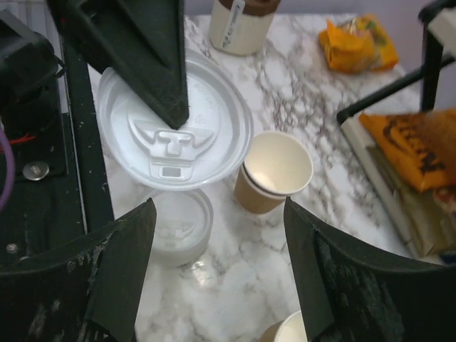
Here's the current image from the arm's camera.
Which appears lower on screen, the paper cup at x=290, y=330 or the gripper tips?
the paper cup at x=290, y=330

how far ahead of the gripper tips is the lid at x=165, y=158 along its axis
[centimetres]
2.5

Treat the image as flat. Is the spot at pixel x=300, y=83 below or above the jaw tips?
above

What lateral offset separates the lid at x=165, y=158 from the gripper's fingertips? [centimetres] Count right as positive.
-2.9

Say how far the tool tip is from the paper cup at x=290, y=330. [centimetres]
17.7

